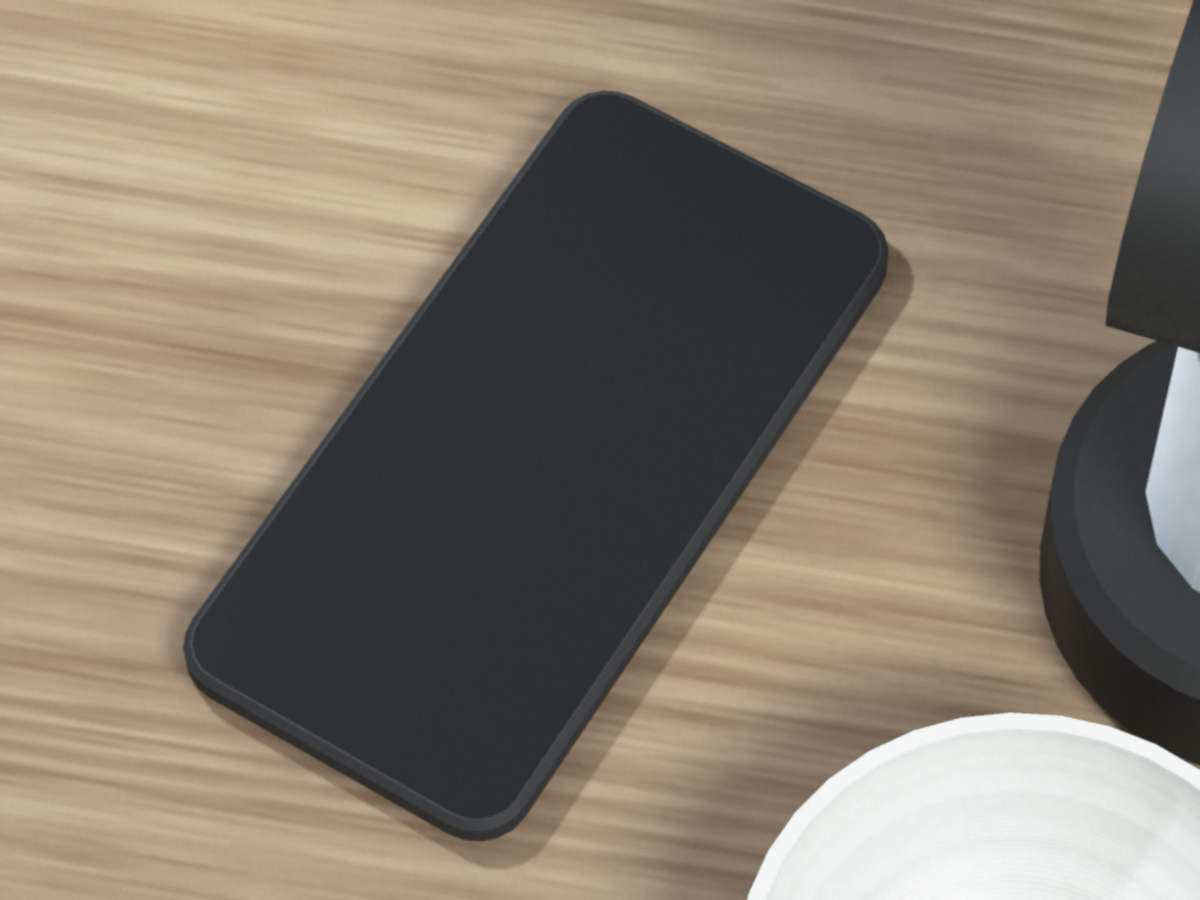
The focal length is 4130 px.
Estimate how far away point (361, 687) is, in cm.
78.6
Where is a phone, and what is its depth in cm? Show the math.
Position in the image: (536, 464)
Opposite edges: (385, 354), (695, 562)
Size in the image = √((695 − 385)² + (562 − 354)²) = 373 px
Physical size ≈ 7.6 cm
Depth = focal length × physical size ÷ size in the image = 4130 × 7.6 ÷ 373 = 84.2 cm
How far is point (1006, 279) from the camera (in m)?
0.836
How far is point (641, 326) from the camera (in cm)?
82.3
